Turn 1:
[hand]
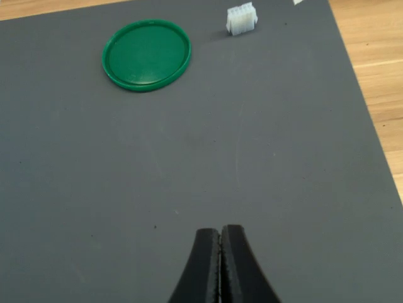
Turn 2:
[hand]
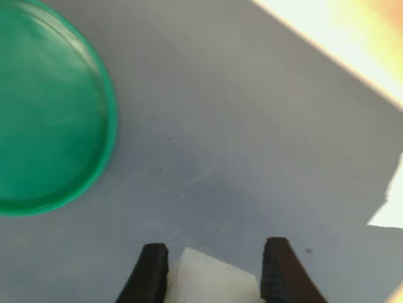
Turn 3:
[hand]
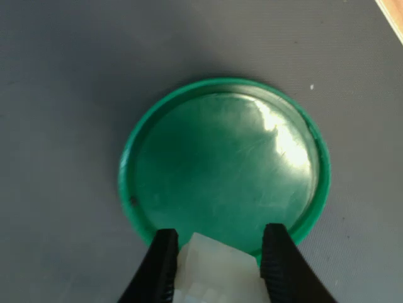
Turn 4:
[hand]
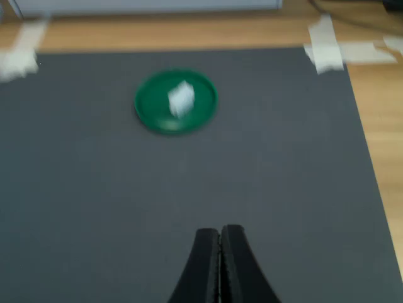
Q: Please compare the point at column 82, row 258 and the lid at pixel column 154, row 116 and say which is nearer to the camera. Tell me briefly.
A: The point at column 82, row 258 is closer to the camera.
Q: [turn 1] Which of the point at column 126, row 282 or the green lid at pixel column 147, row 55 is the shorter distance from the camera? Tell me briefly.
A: Going with the point at column 126, row 282.
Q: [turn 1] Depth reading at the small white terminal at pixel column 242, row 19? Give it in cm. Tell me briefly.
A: Close to 37.1 cm.
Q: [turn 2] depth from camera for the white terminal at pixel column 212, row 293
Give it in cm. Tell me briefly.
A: Depth: 10.5 cm.
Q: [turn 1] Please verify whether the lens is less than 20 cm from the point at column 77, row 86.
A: no
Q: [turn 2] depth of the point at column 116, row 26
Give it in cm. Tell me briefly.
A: About 16.3 cm.
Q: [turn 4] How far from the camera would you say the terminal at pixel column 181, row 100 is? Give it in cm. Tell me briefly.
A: Approximately 39.1 cm.
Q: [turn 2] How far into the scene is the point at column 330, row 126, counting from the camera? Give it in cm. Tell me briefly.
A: About 17.9 cm.
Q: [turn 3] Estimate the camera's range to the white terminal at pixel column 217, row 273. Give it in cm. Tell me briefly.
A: It's roughly 10.4 cm from the lens.
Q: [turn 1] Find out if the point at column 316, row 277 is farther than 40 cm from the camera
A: no
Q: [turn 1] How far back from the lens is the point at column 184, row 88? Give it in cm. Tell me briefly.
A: It's about 35.6 cm away.
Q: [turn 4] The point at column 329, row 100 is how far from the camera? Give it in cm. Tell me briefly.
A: About 41.0 cm from the camera.
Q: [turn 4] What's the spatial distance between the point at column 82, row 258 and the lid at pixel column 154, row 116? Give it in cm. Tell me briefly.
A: They're about 15.8 cm apart.
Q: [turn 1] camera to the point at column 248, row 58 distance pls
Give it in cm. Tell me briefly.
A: It's roughly 36.6 cm from the lens.
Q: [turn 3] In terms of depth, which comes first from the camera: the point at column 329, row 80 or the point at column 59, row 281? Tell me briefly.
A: Going with the point at column 329, row 80.
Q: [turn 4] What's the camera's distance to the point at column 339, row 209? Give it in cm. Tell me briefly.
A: Approximately 33.9 cm.
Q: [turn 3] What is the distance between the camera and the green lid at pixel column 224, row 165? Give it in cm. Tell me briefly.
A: Roughly 15.9 cm.
